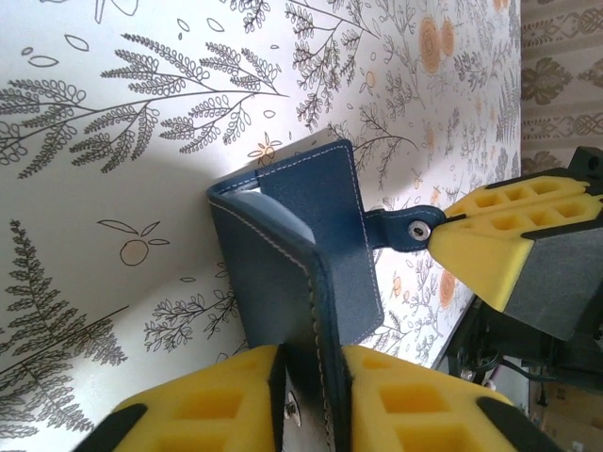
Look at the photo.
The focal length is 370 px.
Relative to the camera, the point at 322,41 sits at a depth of 17 centimeters.
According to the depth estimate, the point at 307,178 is 16 centimeters from the camera.
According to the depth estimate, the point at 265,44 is 14 centimeters from the camera.
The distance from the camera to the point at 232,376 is 7 centimeters.
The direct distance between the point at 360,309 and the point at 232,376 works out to 12 centimeters.
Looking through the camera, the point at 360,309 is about 18 centimeters away.
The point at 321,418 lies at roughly 8 centimeters from the camera.
